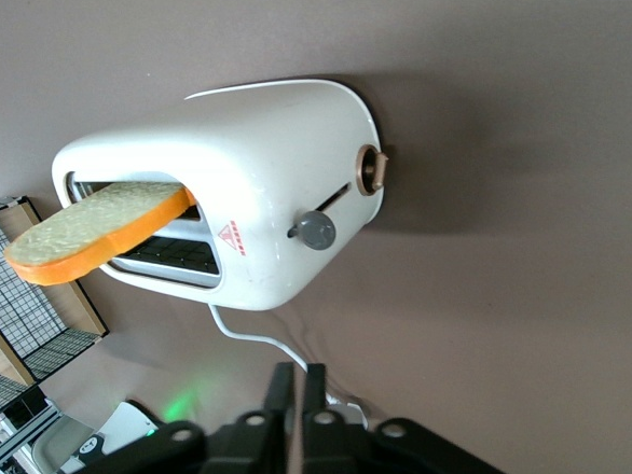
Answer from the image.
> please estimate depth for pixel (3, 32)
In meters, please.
0.550 meters
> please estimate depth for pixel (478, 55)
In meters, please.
0.284 meters
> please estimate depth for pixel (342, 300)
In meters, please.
0.467 meters
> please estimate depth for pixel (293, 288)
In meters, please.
0.274 meters
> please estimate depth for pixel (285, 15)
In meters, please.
0.341 meters
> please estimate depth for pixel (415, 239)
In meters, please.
0.381 meters
